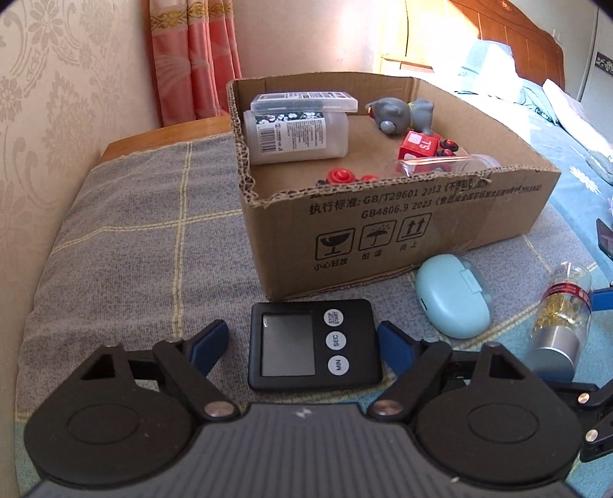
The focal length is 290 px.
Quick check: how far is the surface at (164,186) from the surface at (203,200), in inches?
Straight line: 1.9 inches.
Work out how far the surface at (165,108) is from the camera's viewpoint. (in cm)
Around 66.6 centimetres.
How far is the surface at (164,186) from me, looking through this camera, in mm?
242 millimetres.
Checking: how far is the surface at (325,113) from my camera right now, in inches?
Depth: 8.4 inches.
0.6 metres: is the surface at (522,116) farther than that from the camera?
Yes.
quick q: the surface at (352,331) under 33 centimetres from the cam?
Yes.
